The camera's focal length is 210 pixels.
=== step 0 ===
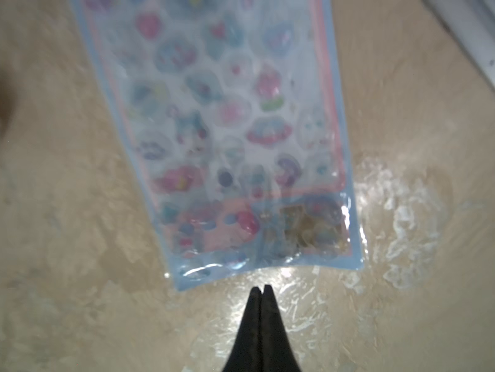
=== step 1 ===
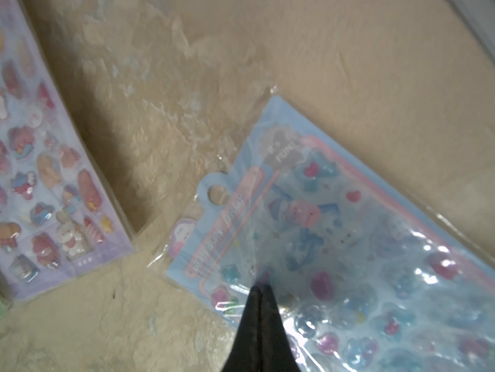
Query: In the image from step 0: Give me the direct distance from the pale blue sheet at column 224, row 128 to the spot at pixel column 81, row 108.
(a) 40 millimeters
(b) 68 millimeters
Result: (b) 68 millimeters
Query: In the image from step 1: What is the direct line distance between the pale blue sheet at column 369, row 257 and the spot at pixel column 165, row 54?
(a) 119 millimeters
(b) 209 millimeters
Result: (a) 119 millimeters
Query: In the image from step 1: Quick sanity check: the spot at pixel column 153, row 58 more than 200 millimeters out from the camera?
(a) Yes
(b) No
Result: (b) No
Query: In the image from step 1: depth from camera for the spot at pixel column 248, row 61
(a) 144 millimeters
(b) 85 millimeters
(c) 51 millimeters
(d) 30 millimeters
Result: (b) 85 millimeters
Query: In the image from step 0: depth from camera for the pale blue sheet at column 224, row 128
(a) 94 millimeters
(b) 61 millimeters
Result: (a) 94 millimeters
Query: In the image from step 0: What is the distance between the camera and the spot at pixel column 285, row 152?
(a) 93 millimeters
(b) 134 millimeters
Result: (a) 93 millimeters
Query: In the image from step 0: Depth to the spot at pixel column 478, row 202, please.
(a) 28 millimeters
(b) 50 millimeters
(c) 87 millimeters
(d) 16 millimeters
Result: (c) 87 millimeters
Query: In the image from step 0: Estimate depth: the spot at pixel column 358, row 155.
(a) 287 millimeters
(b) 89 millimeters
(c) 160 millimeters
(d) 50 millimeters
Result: (b) 89 millimeters
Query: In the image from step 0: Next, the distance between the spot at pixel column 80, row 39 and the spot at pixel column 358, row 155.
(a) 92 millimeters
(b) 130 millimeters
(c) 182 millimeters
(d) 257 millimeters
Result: (b) 130 millimeters
